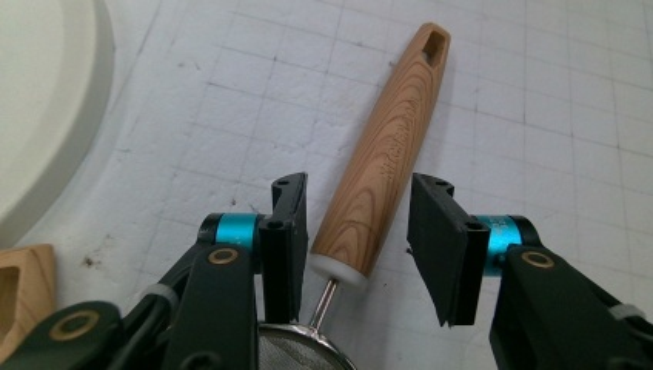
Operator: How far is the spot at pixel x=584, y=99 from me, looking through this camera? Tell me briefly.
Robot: The depth of the spot at pixel x=584, y=99 is 164 millimetres.
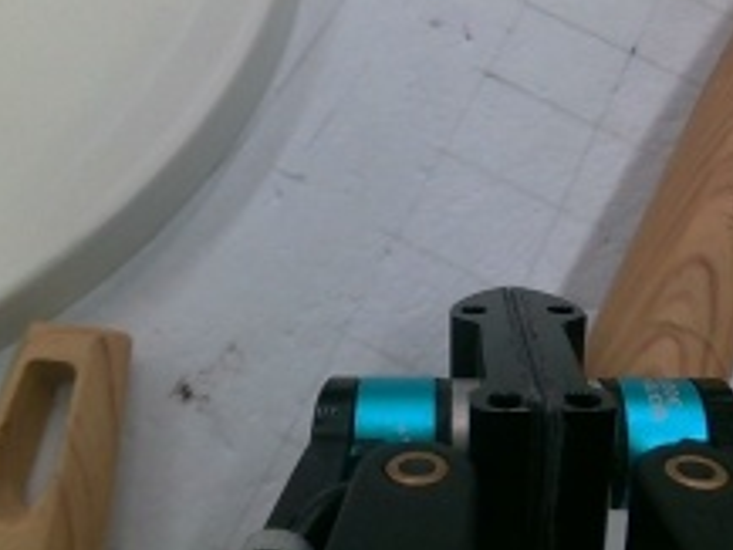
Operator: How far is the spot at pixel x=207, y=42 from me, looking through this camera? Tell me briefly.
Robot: The depth of the spot at pixel x=207, y=42 is 132 millimetres.
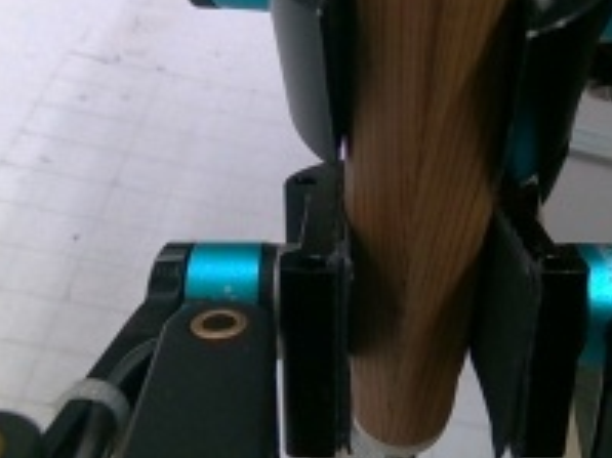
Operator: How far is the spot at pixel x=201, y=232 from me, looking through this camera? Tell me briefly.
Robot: The depth of the spot at pixel x=201, y=232 is 285 millimetres.
